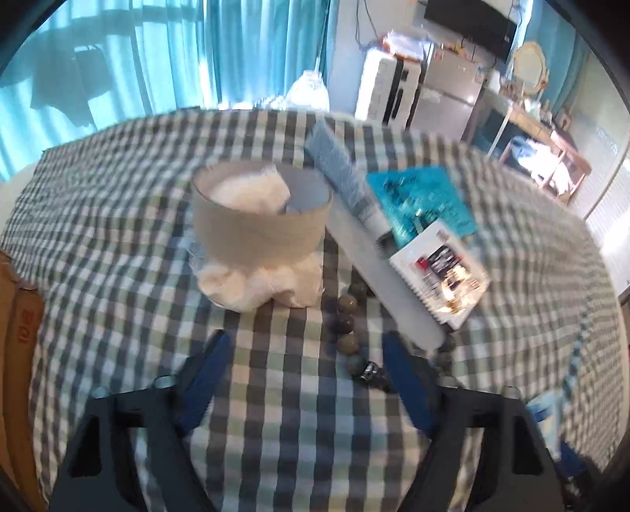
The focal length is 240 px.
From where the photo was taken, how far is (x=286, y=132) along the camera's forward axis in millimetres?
200

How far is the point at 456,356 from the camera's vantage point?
12.3 cm

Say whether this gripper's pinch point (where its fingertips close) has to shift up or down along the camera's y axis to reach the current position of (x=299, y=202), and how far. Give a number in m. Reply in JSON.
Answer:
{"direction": "up", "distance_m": 0.072}

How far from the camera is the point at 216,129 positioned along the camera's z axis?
19.5 cm

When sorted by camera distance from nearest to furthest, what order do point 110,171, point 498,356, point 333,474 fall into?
1. point 333,474
2. point 498,356
3. point 110,171

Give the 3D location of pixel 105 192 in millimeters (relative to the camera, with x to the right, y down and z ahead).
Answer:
(-193, -74, 166)

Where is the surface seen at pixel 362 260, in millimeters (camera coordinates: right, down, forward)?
(37, -6, 156)

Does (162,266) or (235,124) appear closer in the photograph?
(162,266)

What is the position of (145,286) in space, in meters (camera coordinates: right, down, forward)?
(-0.107, 0.012, 0.137)

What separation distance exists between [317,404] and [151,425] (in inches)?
3.33

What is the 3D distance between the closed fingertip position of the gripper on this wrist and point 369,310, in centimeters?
4.1

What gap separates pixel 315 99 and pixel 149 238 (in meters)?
1.263

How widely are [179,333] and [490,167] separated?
1.063 ft

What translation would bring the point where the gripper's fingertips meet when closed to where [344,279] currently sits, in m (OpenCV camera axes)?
(0.024, -0.029, 0.018)

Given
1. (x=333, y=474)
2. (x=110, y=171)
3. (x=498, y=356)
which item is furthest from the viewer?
(x=110, y=171)

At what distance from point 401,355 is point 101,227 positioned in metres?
0.235

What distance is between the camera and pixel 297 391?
115mm

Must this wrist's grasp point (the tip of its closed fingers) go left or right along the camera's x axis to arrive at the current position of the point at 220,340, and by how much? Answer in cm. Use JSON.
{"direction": "left", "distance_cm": 3.4}

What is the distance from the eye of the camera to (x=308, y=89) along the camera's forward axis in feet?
3.352

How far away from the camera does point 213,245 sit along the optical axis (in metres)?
0.118

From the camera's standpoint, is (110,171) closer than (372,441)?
No

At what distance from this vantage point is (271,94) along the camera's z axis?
1.495 m

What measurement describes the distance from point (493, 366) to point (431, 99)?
1.532 m

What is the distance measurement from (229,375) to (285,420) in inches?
1.51

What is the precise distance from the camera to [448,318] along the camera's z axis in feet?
0.421

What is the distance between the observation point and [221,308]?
0.136m

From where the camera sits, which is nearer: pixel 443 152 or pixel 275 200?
pixel 275 200
